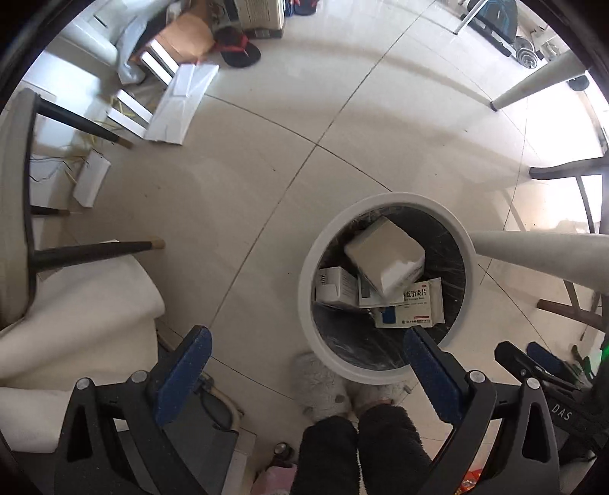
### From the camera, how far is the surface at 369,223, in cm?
About 36.0 centimetres.

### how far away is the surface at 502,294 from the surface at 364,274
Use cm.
About 68.2 centimetres.

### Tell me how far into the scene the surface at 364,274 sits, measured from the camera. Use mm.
About 333 millimetres.

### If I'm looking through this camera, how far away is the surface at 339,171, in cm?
About 55.8 centimetres.

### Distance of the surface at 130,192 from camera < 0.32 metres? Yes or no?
No.

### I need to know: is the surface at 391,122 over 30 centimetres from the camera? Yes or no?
Yes.

